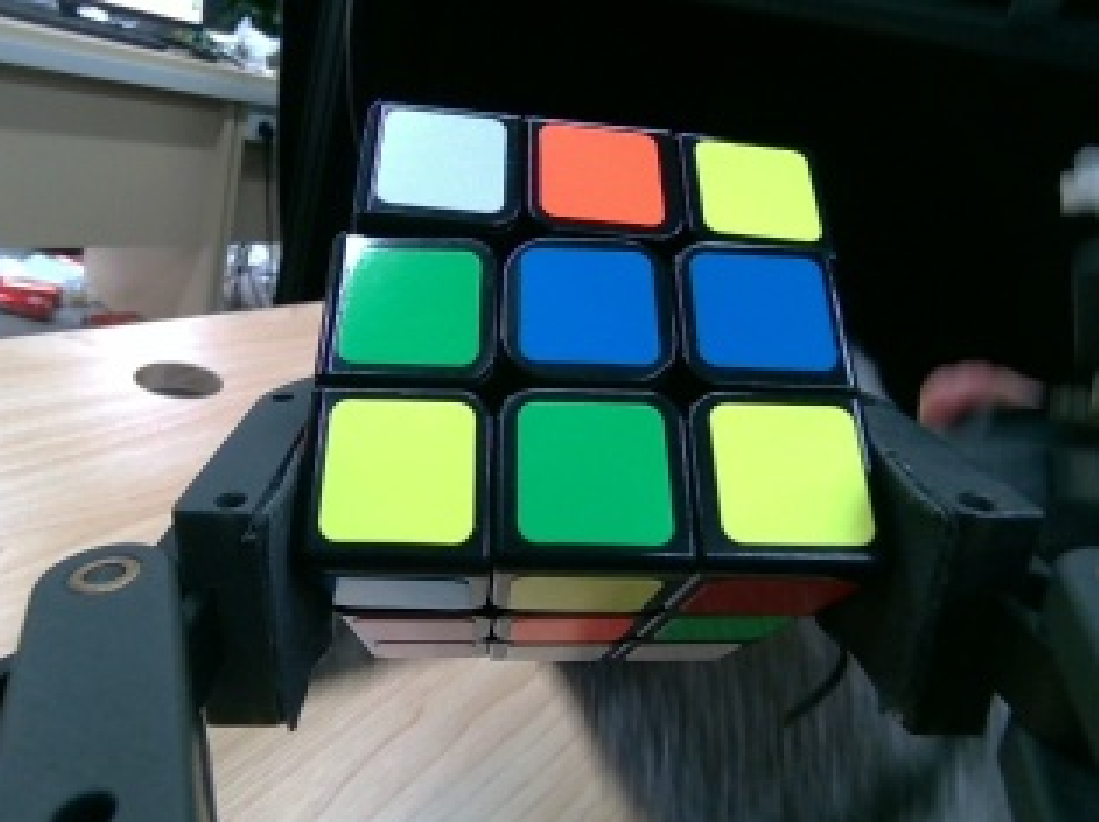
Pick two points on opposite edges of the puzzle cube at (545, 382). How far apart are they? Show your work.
Real size ≈ 6.1 cm
Endpoints: (319, 378), (851, 389)
Size in the image = √((851 − 319)² + (389 − 378)²) = 532 px
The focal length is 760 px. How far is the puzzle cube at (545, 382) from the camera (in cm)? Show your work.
Depth = focal length × real size / size in the image = 760 × 6.1 / 532 = 8.7 cm
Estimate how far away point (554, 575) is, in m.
0.079
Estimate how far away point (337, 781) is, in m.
0.230
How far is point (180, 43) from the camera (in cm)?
179.9
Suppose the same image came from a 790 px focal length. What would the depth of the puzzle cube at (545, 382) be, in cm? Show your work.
Depth = focal length × real size / size in the image = 790 × 6.1 / 532 = 9.1 cm
